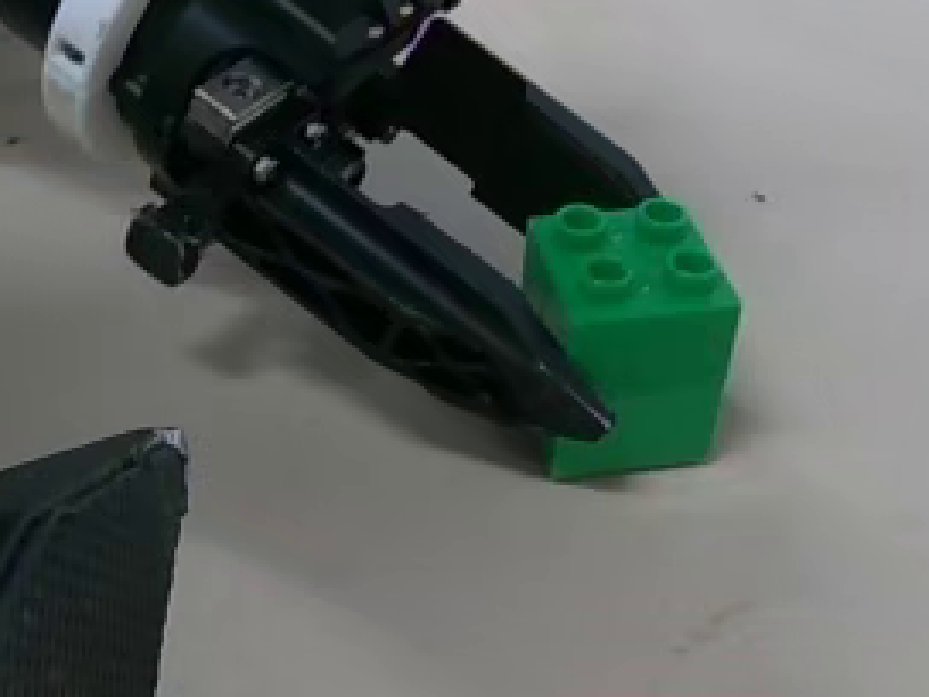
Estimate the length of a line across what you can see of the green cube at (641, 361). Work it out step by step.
Real size ≈ 4.7 cm
Edge pixels: (620, 213), (656, 466)
Apparent size = √((656 - 620)² + (466 - 213)²) = 256 px
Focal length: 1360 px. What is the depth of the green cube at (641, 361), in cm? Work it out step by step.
Depth = focal length · real size / apparent size = 1360 · 4.7 / 256 = 25.0 cm
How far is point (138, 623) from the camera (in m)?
0.090
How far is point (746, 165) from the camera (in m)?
0.323
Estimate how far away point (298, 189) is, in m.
0.228
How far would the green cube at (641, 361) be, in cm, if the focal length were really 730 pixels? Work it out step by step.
Depth = focal length · real size / apparent size = 730 · 4.7 / 256 = 13.4 cm
